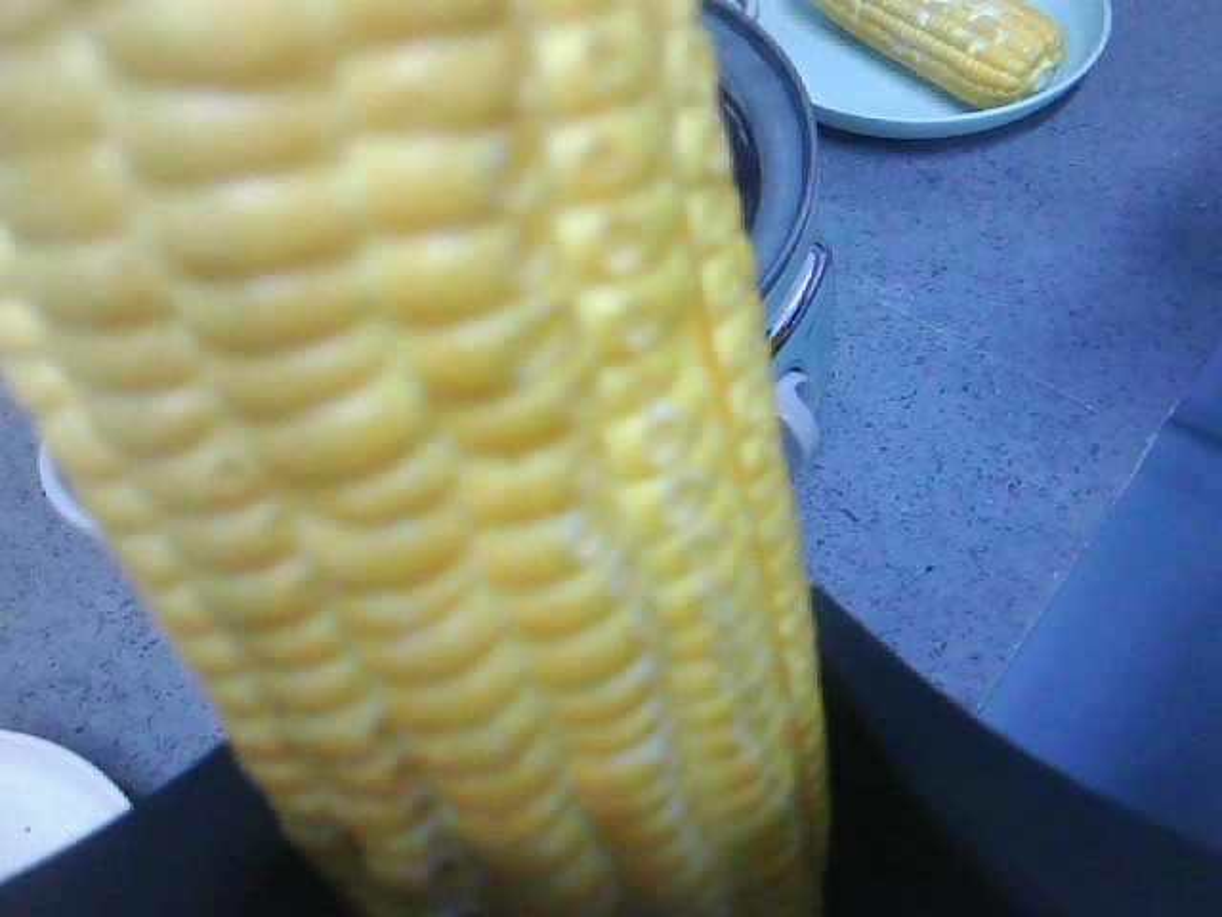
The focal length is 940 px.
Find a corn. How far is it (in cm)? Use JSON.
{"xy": [384, 342], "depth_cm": 5.8}
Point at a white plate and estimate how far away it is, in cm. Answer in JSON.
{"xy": [863, 94], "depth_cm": 49.3}
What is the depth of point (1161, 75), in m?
0.48
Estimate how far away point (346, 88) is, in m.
0.05
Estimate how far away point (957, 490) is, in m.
0.35
